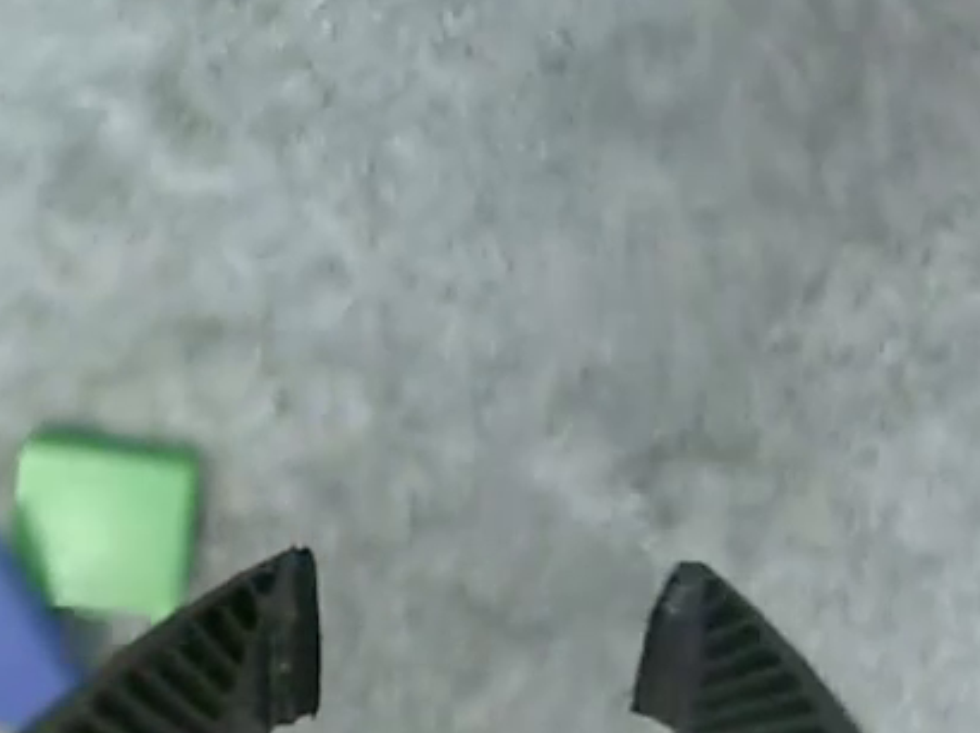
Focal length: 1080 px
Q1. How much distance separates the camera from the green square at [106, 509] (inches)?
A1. I'd estimate 9.0 inches.

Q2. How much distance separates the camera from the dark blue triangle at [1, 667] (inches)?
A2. I'd estimate 9.2 inches.

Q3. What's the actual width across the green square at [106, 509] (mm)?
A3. Looks like 37 millimetres.

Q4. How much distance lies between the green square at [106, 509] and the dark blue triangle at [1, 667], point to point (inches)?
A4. 1.7 inches or so.

